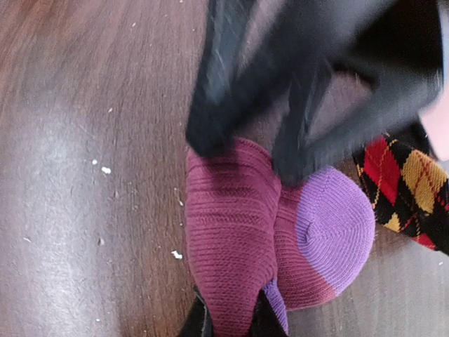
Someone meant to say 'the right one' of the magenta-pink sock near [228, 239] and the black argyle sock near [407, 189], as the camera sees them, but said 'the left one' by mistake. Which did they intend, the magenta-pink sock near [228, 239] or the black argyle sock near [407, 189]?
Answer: the black argyle sock
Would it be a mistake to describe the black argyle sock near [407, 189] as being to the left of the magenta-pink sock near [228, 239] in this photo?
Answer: yes
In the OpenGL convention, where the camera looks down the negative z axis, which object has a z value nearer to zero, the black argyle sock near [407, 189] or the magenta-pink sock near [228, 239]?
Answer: the magenta-pink sock
